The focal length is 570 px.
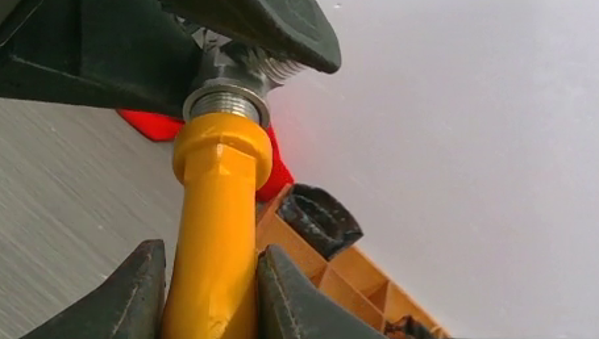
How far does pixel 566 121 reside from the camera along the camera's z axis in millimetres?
698

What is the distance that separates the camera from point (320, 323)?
91mm

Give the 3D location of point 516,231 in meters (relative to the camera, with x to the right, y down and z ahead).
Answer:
(0.267, 0.079, 0.750)

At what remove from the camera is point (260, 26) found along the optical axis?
5.36 inches

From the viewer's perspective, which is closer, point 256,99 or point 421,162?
point 256,99

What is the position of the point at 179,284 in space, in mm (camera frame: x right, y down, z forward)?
(-26, 25, 120)

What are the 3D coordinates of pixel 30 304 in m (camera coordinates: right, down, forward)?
(-0.190, 0.096, 0.379)

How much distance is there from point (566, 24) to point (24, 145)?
0.580 meters

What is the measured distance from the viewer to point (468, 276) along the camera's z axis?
780mm

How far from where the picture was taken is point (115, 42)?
15.8 centimetres

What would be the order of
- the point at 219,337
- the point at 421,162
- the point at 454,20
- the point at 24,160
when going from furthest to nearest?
the point at 421,162 → the point at 454,20 → the point at 24,160 → the point at 219,337

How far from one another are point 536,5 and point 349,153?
263 millimetres

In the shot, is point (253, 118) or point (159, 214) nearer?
point (253, 118)

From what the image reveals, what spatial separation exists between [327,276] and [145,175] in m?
0.222

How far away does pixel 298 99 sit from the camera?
735 millimetres

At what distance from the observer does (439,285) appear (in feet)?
2.594

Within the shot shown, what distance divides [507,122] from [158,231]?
0.428 meters

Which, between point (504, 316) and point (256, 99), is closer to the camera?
point (256, 99)

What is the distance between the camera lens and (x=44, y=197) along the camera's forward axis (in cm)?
45.8

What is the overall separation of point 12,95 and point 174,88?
0.152ft

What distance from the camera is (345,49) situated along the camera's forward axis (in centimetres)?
70.4

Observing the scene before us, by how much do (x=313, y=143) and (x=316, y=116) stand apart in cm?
3.7

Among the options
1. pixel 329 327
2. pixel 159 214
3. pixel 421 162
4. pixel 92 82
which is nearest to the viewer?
pixel 329 327
